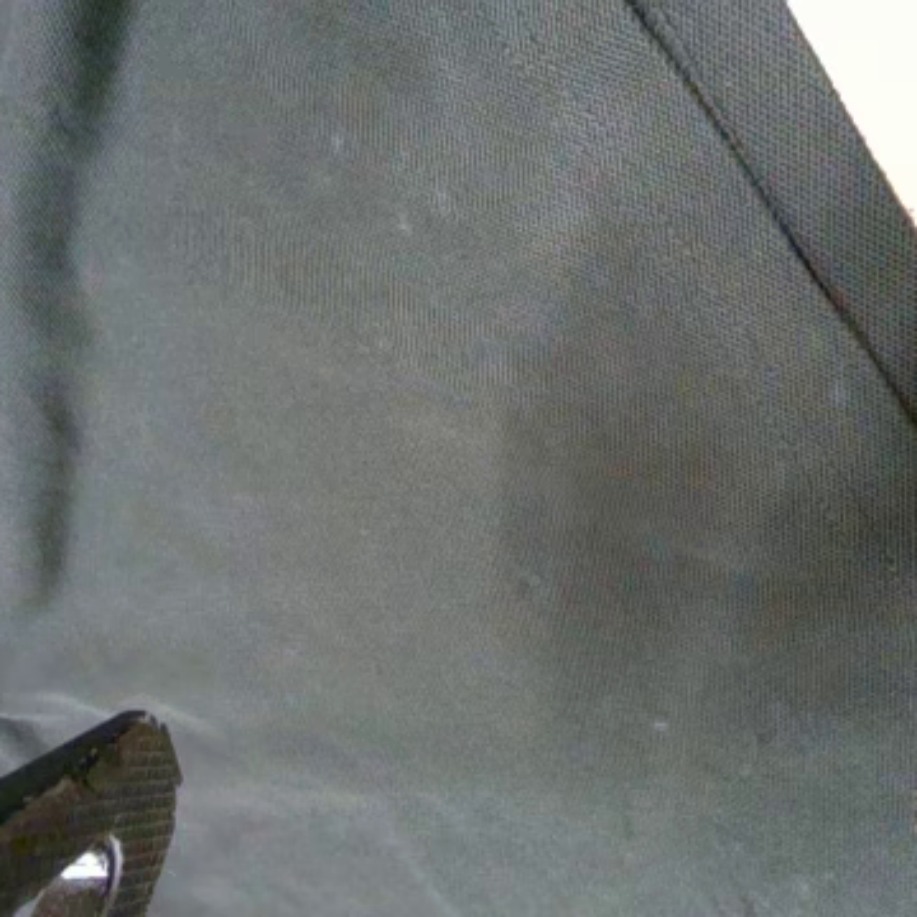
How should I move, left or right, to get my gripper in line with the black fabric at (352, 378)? Left for the black fabric at (352, 378).
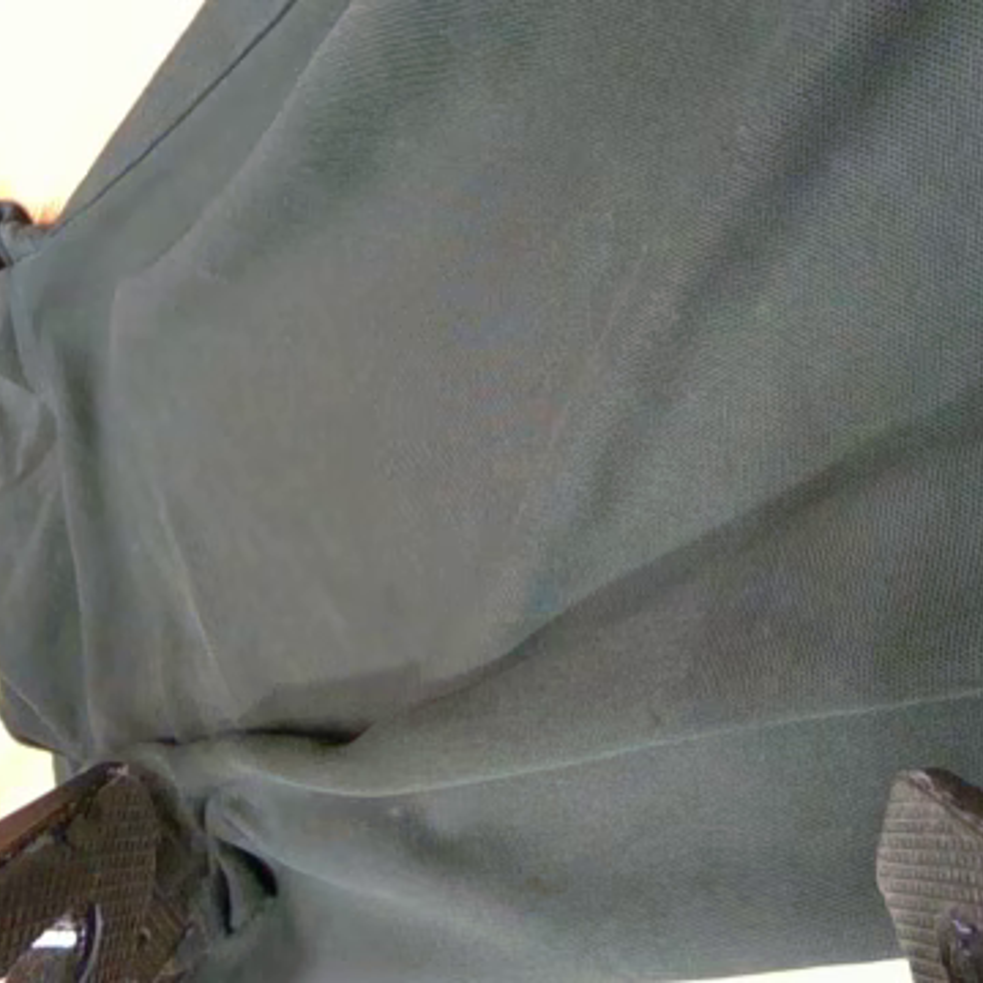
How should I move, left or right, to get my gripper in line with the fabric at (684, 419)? Right for the fabric at (684, 419).
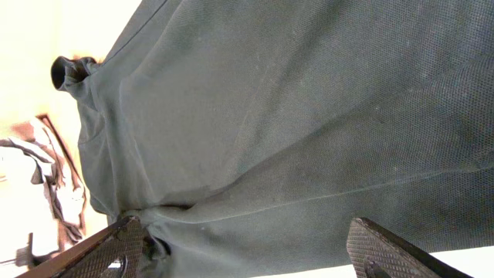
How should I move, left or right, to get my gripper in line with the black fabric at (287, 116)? Right for the black fabric at (287, 116).
